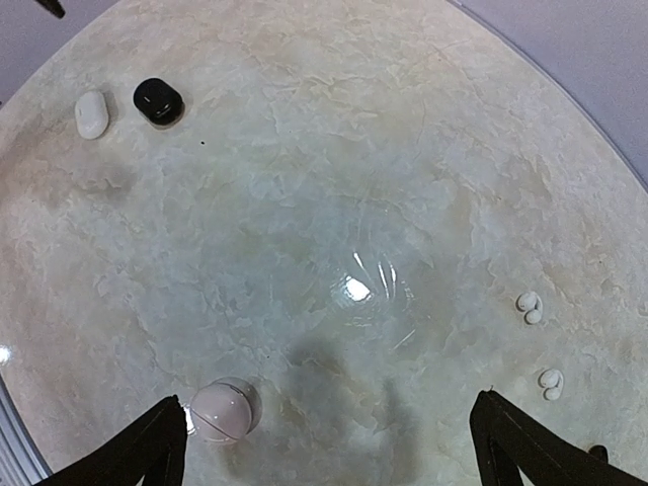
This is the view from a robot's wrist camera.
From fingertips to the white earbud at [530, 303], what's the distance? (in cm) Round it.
The distance separating the white earbud at [530, 303] from the fingertips is 23 cm.

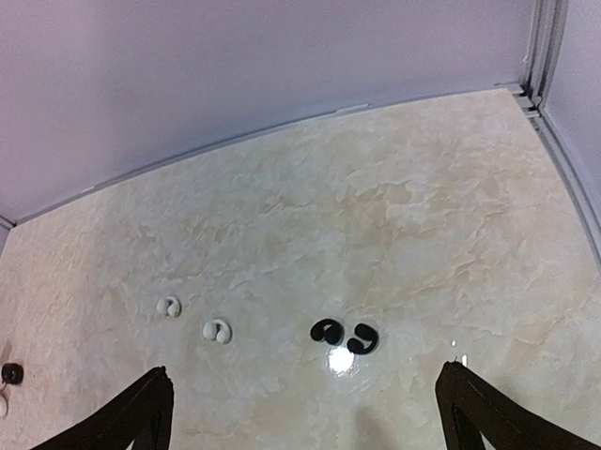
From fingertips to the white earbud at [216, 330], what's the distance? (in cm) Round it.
The distance separating the white earbud at [216, 330] from the fingertips is 23 cm.

